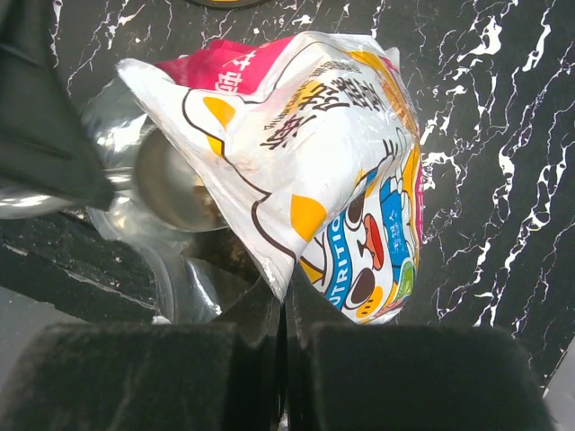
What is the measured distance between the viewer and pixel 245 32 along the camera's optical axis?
1.293 feet

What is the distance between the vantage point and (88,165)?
19.9cm

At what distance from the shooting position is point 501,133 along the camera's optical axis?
40.2 centimetres

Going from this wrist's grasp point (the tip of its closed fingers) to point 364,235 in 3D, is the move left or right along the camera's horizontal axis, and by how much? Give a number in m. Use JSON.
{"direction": "right", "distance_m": 0.042}

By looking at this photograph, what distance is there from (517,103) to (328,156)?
0.366 metres

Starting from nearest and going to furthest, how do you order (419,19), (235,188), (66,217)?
(235,188), (419,19), (66,217)

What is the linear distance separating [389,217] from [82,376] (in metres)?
0.195

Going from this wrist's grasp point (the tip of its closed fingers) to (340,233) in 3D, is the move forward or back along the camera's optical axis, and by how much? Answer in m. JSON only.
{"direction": "forward", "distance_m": 0.024}

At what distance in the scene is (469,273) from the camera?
0.429 meters

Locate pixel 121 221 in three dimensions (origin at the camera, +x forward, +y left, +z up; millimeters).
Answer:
(216, 102, -1)

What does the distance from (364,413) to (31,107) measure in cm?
21.0

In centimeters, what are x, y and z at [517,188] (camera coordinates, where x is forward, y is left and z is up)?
(41.1, -27.1, 3.6)

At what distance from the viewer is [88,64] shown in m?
0.405

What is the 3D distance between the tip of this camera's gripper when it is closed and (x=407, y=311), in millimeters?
340

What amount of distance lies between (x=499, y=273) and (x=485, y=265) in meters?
0.020

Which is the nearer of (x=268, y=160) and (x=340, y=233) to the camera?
(x=268, y=160)

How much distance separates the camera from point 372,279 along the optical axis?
19.6 centimetres

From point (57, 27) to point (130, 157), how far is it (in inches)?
12.21

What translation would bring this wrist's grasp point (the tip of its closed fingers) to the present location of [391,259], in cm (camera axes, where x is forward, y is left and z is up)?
(6.0, -6.3, -0.5)

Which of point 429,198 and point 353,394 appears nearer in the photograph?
point 353,394

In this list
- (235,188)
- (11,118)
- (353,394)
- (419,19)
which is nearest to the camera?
(353,394)

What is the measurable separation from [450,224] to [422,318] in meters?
0.123

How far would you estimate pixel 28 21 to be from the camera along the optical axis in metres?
0.160

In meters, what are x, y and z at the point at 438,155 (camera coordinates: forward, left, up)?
(0.408, -0.176, 0.074)

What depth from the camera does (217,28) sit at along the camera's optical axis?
395 mm

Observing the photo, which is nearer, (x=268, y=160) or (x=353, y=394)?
(x=353, y=394)

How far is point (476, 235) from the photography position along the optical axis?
0.421 meters
